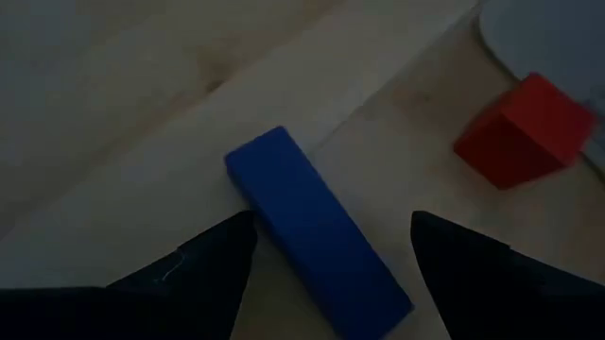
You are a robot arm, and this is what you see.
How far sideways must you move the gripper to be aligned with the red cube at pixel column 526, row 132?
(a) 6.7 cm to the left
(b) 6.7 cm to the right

b

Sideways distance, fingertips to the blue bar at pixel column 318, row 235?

0.7 cm to the left

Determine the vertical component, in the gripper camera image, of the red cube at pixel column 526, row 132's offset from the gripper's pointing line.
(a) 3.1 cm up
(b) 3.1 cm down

a

